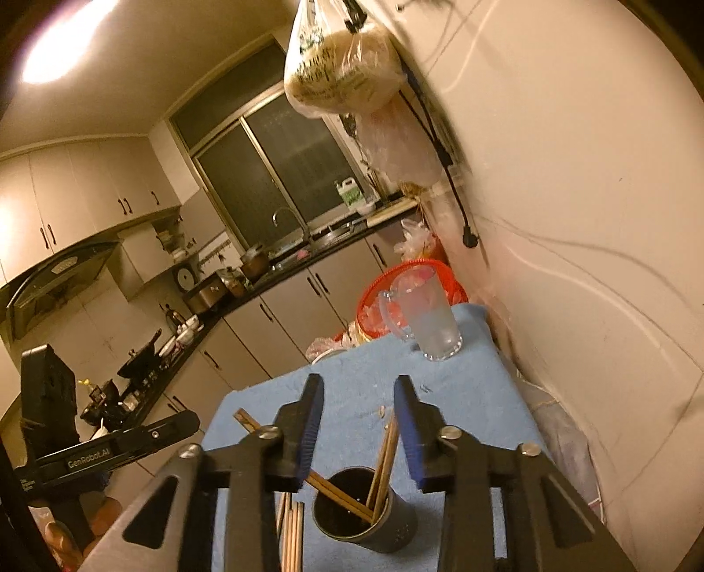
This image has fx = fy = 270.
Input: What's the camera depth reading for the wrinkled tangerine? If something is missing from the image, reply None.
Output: None
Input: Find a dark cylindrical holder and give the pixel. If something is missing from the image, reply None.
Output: (x=396, y=528)
